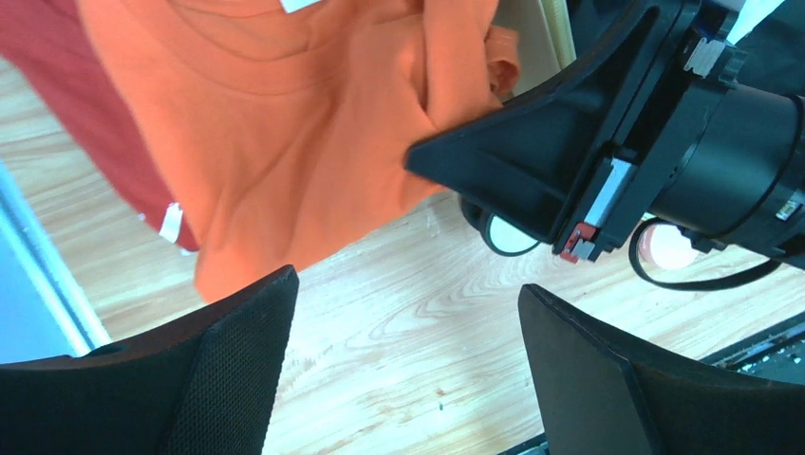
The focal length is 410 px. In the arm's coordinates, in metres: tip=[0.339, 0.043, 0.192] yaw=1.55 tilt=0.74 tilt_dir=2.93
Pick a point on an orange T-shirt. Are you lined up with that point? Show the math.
Orange T-shirt: pixel (283, 101)
Where the gripper would land if lowered vertically: (372, 221)
Error right in the picture ≈ -0.062 m
Error up in the picture ≈ 0.083 m
Picture right, in the arm's axes = (cos(yaw), sin(yaw)) = (cos(1.55), sin(1.55)) = (0.021, 1.000)
Picture up, in the arm's axes = (-sin(yaw), cos(yaw)) = (-1.000, 0.021)
Move = error right × picture right + error up × picture up = -0.062 × (0.021, 1.000) + 0.083 × (-1.000, 0.021) = (-0.084, -0.060) m
New position = tip + move = (0.339, 0.043) + (-0.084, -0.060) = (0.255, -0.017) m
Distance to move = √((-0.084)² + (-0.060)²) = 0.103 m
Lined up (within 0.02 m)? 0.103 ≥ 0.02, so no
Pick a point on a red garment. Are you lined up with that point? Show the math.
Red garment: pixel (46, 46)
Where the gripper would land if lowered vertically: (372, 221)
Error right in the picture ≈ -0.201 m
Error up in the picture ≈ 0.111 m
Picture right, in the arm's axes = (cos(yaw), sin(yaw)) = (cos(1.55), sin(1.55)) = (0.021, 1.000)
Picture up, in the arm's axes = (-sin(yaw), cos(yaw)) = (-1.000, 0.021)
Move = error right × picture right + error up × picture up = -0.201 × (0.021, 1.000) + 0.111 × (-1.000, 0.021) = (-0.115, -0.199) m
New position = tip + move = (0.339, 0.043) + (-0.115, -0.199) = (0.224, -0.156) m
Distance to move = √((-0.115)² + (-0.199)²) = 0.230 m
Lined up (within 0.02 m)? 0.230 ≥ 0.02, so no
